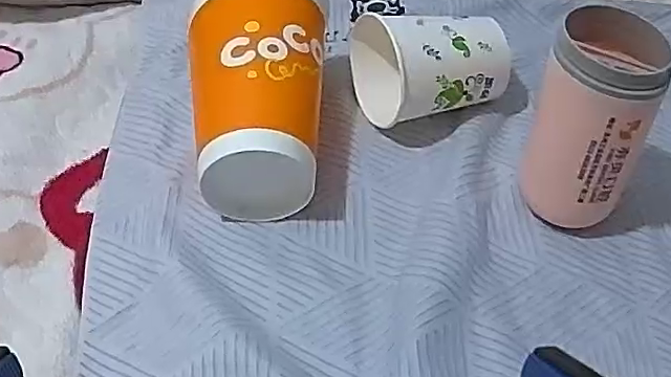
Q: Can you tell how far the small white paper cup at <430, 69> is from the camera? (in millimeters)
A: 423
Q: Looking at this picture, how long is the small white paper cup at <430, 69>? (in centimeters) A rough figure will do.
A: 10
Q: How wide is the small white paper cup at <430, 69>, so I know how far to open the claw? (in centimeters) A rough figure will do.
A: 6
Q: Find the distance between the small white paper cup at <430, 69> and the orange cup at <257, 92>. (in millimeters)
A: 101
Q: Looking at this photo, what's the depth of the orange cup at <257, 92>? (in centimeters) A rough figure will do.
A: 39
